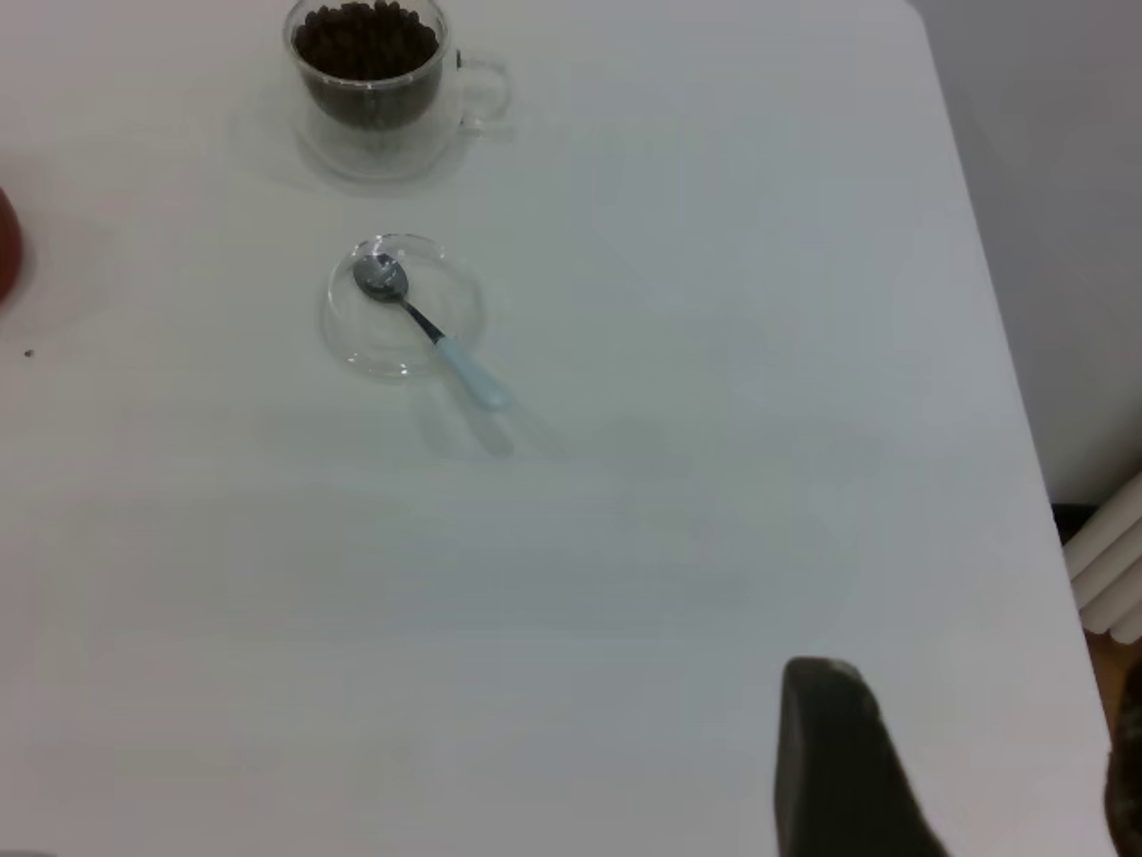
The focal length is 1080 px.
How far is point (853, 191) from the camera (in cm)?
63.4
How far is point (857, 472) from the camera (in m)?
0.538
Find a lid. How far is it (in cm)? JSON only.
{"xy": [370, 334], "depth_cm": 56.1}
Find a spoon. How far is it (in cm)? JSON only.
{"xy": [379, 275], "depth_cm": 57.7}
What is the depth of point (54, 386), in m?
0.532
